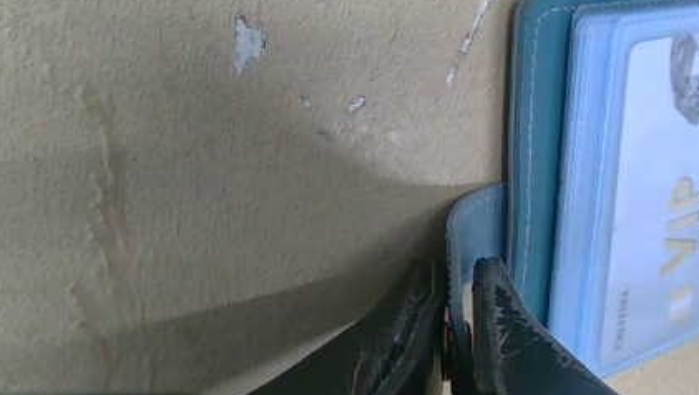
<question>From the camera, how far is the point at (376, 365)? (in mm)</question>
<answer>Approximately 89 millimeters.</answer>
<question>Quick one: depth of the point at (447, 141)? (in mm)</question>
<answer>The depth is 143 millimeters.</answer>
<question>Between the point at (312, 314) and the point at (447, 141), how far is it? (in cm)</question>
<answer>About 4.3 centimeters apart.</answer>
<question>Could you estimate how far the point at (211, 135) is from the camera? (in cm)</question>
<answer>Roughly 12.4 centimeters.</answer>
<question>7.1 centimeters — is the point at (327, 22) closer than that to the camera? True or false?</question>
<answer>false</answer>
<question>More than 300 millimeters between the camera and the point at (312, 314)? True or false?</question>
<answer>false</answer>
